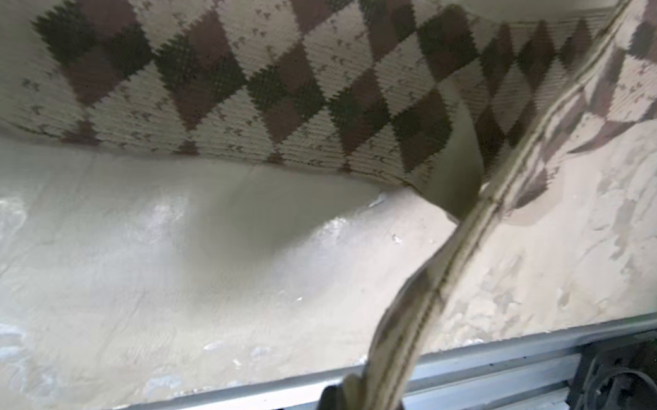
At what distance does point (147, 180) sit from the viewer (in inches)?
5.73

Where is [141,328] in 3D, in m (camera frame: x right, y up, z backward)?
(-0.065, -0.040, -0.164)

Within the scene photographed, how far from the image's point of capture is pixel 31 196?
5.29 inches

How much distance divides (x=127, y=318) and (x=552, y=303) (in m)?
0.26

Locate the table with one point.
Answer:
(49, 260)

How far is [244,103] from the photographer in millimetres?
148

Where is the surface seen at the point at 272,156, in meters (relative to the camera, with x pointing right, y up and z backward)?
(-0.020, 0.017, -0.160)

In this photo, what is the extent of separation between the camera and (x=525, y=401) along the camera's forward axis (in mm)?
312

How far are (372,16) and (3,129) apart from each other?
4.67 inches

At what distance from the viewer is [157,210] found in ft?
0.49

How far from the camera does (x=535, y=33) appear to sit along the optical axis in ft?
0.61

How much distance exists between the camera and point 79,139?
13.3cm

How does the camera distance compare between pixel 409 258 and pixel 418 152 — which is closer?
pixel 418 152

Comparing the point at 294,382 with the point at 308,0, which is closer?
the point at 308,0

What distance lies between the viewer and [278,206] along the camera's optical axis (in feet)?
0.55

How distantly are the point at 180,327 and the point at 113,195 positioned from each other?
5.4 centimetres

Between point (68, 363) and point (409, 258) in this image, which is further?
point (409, 258)

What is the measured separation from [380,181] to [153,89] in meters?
0.09
